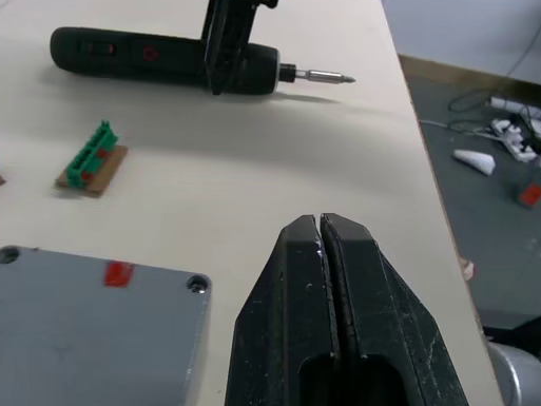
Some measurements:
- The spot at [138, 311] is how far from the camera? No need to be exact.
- 5 inches, roughly.
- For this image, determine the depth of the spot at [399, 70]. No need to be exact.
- About 15 inches.
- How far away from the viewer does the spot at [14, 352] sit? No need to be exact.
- Its depth is about 5 inches.
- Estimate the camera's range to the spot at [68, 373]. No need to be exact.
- It's 5 inches away.
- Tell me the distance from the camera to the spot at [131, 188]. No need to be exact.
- The camera is 9 inches from the spot at [131, 188].
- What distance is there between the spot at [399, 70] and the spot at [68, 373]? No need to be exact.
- About 15 inches, straight-line.
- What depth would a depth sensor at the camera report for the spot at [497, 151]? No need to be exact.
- Estimated at 54 inches.
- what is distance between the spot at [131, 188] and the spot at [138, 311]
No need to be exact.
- Straight line: 5 inches.
